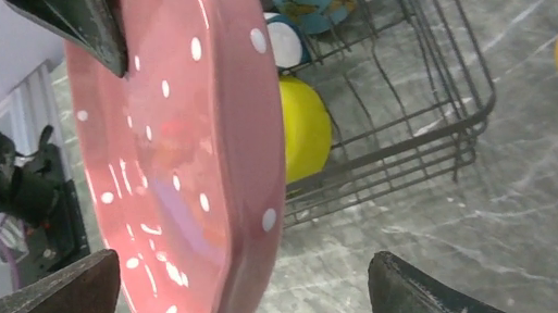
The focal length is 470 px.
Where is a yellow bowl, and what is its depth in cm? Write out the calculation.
Location: (306, 117)
Edges: (304, 82), (310, 174)
Apparent size = √((310 − 304)² + (174 − 82)²) = 92 px
True size ≈ 8.1 cm
Distance from the camera = focal length × true size / apparent size = 470 × 8.1 / 92 = 41.4 cm
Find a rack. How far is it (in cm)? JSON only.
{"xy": [396, 73], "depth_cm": 46.6}
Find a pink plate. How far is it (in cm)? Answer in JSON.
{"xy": [177, 123], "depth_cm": 17.8}
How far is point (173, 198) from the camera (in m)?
0.208
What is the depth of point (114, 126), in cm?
25.6
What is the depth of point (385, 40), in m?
0.486
